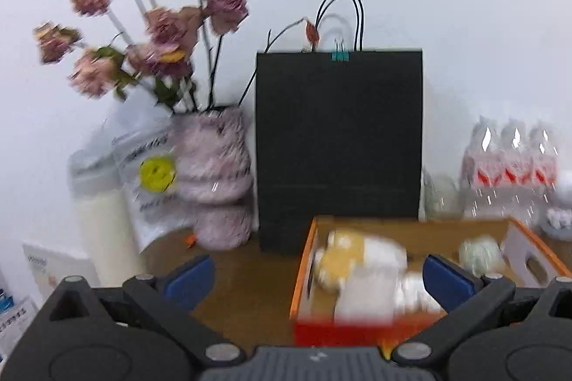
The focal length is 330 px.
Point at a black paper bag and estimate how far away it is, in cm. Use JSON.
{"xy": [339, 146], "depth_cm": 48.3}
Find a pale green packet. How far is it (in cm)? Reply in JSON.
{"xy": [481, 255], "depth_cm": 42.2}
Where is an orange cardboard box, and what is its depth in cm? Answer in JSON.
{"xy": [520, 254], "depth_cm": 42.7}
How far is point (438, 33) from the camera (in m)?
0.511
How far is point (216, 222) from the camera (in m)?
0.539
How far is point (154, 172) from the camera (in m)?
0.563
